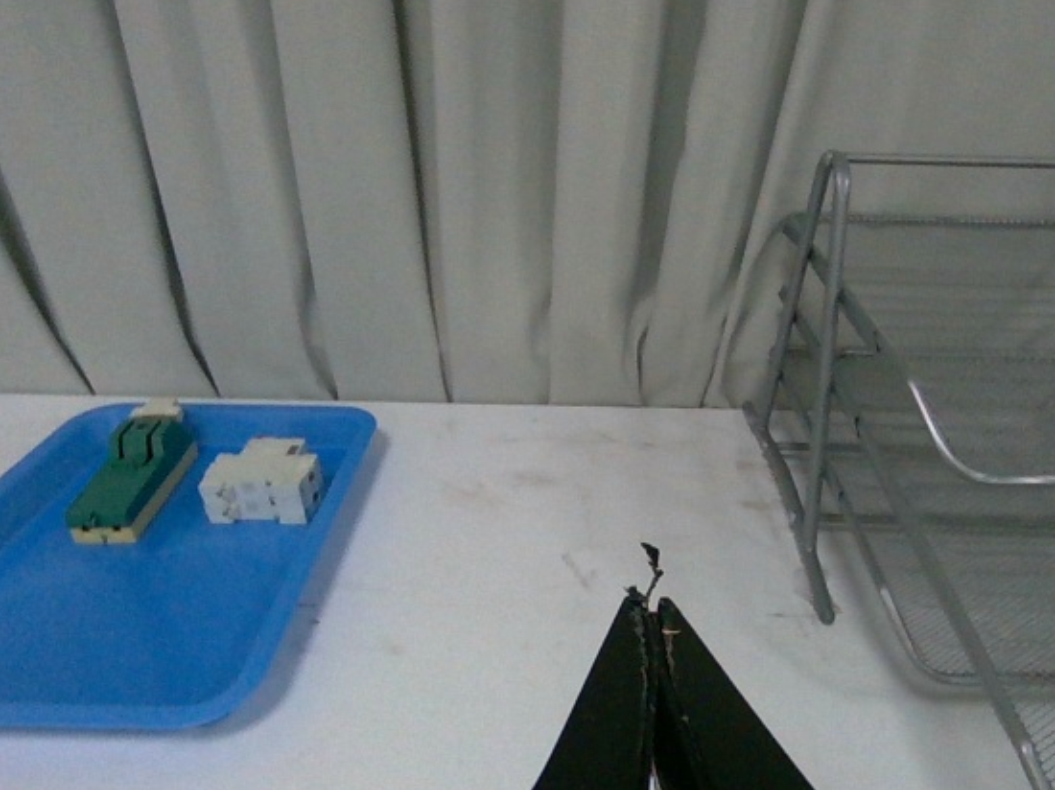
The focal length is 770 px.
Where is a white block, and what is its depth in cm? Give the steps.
Position in the image: (261, 484)
Edge pixels: (200, 481), (323, 481)
Apparent size = 323 - 200 = 123 px
Actual size: about 9.0 cm
Distance = focal length * actual size / apparent size = 770 * 9.0 / 123 = 56.3 cm
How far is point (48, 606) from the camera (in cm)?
50.6
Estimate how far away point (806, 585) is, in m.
0.521
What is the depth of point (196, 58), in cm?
53.8
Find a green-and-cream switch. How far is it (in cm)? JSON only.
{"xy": [131, 478], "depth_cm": 59.9}
